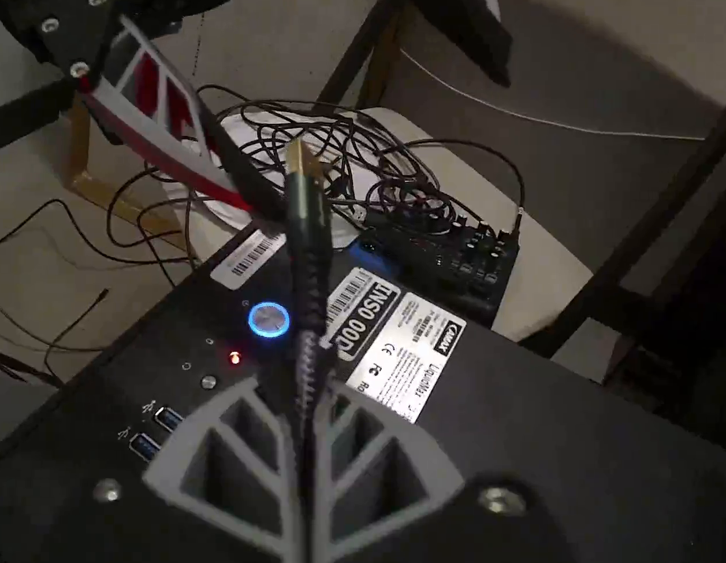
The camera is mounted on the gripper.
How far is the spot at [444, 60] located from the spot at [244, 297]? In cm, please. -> 88.6 centimeters
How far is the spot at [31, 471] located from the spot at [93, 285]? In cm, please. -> 98.5 centimeters
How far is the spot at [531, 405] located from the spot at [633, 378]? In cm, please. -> 98.0 centimeters
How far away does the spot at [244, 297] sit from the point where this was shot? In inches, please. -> 9.7 inches
